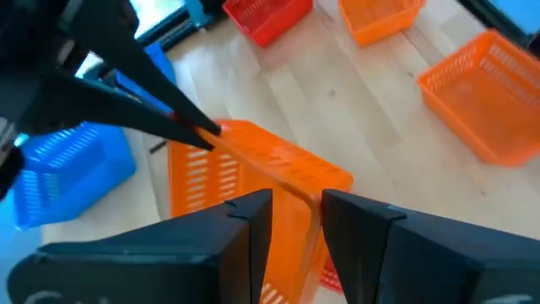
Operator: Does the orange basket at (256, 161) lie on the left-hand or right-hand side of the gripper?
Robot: It's left for the orange basket at (256, 161).
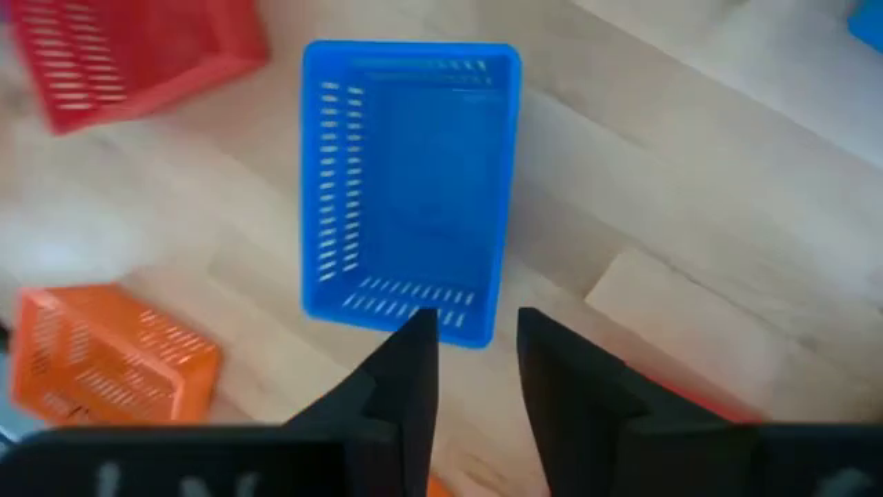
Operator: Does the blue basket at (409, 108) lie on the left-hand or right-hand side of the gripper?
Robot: It's left for the blue basket at (409, 108).
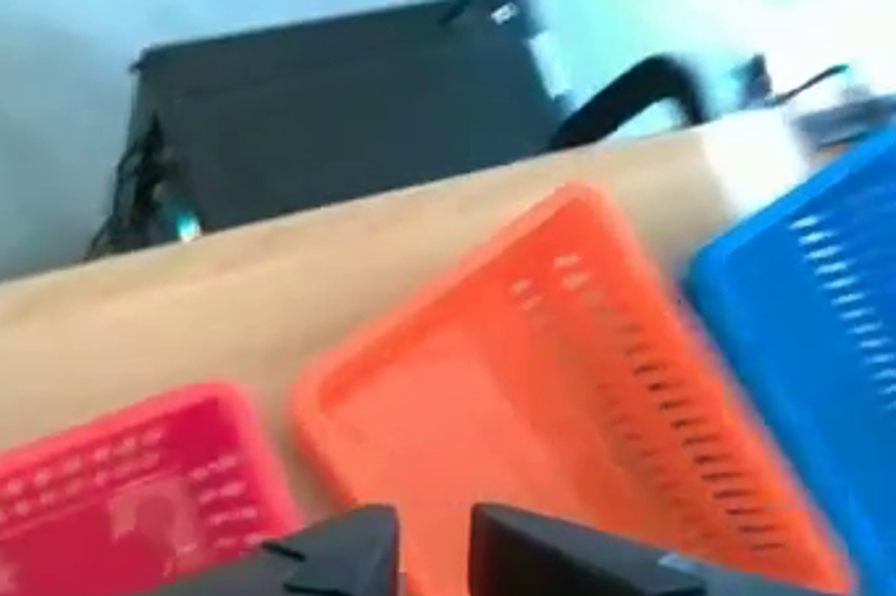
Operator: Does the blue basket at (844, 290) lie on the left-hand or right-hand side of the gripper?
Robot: It's right for the blue basket at (844, 290).
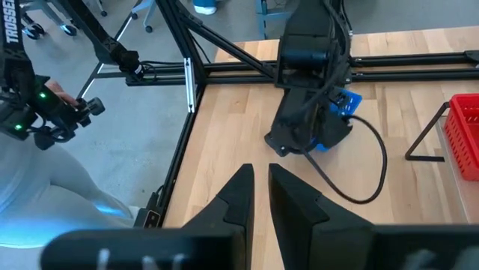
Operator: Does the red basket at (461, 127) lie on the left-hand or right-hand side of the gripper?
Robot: It's right for the red basket at (461, 127).
